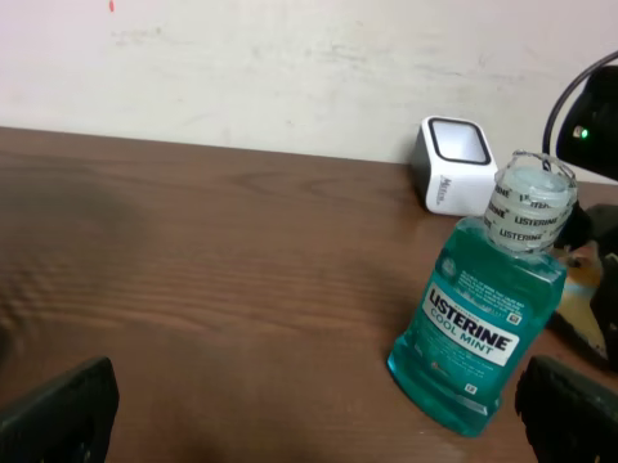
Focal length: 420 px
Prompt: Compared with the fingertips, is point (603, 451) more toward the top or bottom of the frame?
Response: Bottom

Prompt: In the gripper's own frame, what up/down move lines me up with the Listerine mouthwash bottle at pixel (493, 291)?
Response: Down: 5.2 centimetres

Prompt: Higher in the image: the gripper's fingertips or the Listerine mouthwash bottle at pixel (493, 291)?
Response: The Listerine mouthwash bottle at pixel (493, 291)

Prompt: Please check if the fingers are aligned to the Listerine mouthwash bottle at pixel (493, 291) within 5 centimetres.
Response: Nope

